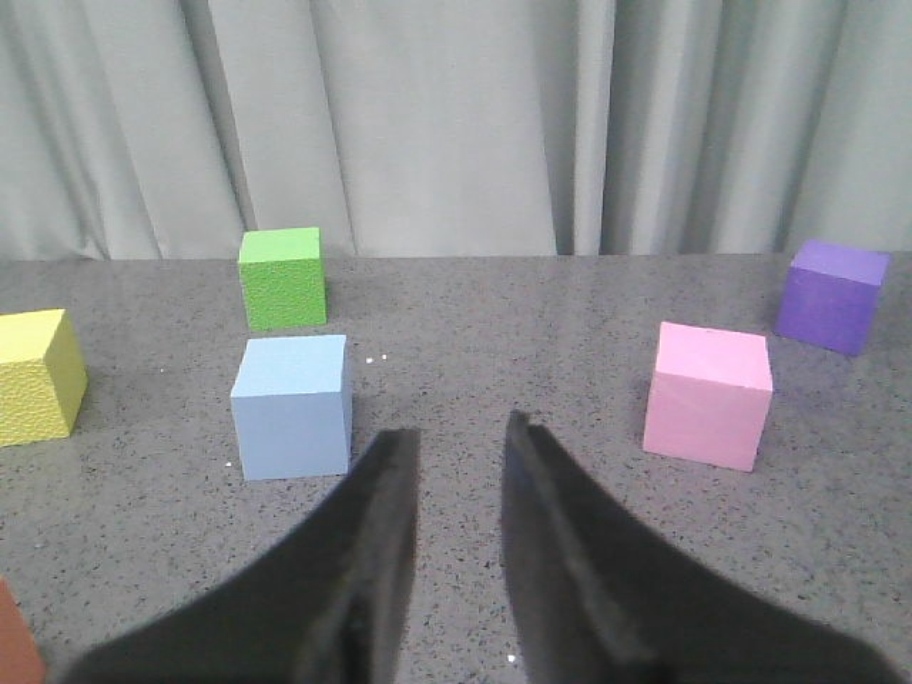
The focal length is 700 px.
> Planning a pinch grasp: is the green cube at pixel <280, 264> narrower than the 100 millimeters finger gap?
yep
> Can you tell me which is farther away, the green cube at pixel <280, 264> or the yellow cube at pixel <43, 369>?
the green cube
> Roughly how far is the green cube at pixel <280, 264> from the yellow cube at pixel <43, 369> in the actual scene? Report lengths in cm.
17.4 centimeters
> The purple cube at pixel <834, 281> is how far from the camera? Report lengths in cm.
50.6 centimeters
